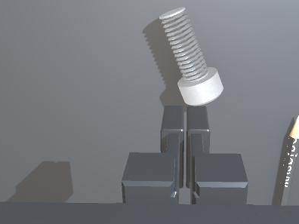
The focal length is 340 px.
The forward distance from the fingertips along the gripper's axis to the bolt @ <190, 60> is 9.7 cm.
